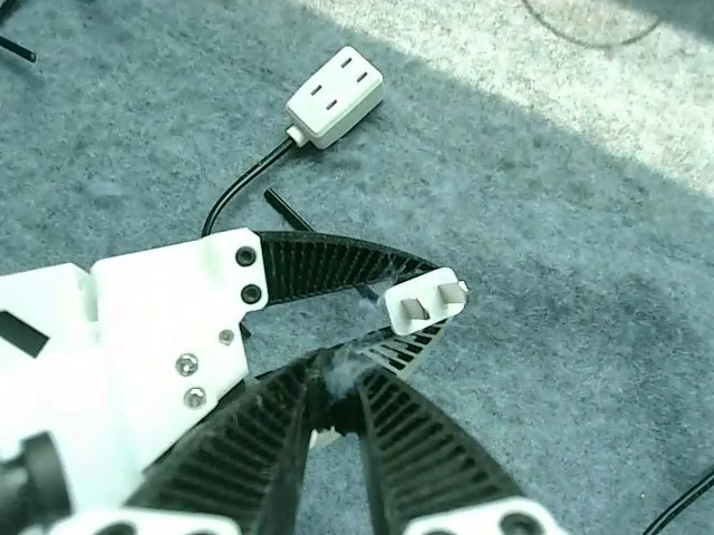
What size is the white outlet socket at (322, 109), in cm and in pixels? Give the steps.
Actual size ≈ 5.7 cm
Edge pixels: (293, 137), (371, 65)
Apparent size = √((371 - 293)² + (137 - 65)²) = 106 px
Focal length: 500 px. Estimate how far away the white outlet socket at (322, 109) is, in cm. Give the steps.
Depth = focal length × actual size / apparent size = 500 × 5.7 / 106 = 26.9 cm
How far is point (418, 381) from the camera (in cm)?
26.7
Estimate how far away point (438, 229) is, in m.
0.278
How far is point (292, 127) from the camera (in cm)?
27.3
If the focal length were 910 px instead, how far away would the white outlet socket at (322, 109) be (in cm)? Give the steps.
Depth = focal length × actual size / apparent size = 910 × 5.7 / 106 = 48.9 cm
